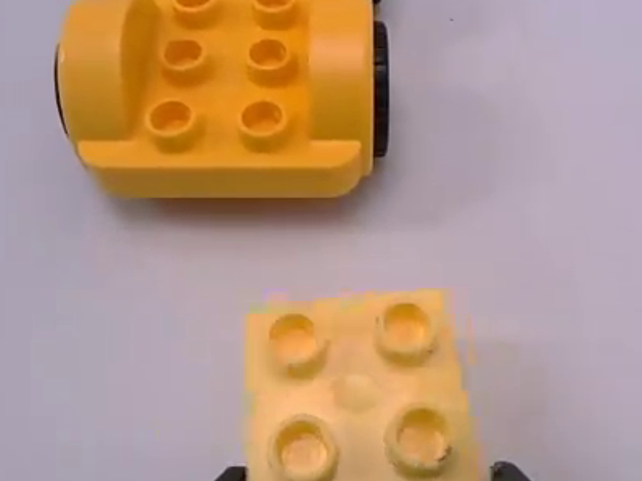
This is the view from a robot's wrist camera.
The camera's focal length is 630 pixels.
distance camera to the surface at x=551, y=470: 10 centimetres
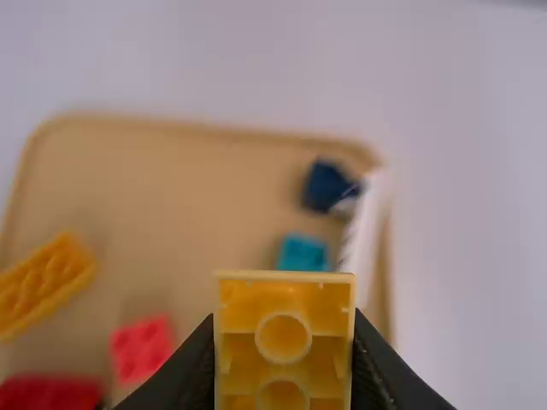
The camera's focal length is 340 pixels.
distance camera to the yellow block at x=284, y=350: 8 centimetres
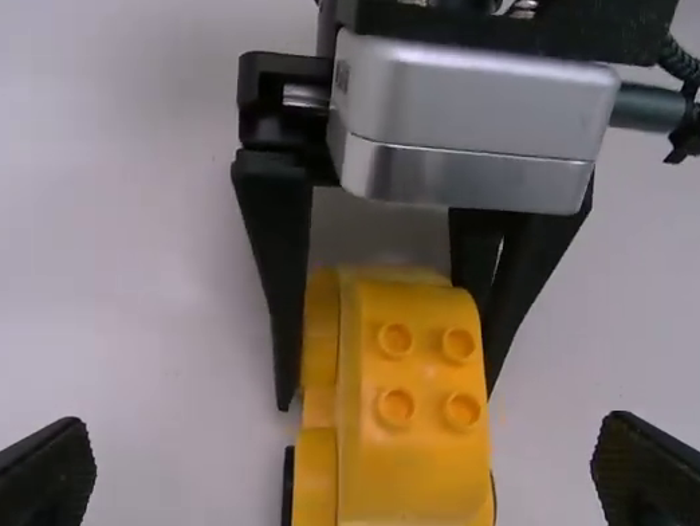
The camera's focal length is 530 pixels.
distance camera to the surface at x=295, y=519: 14 centimetres
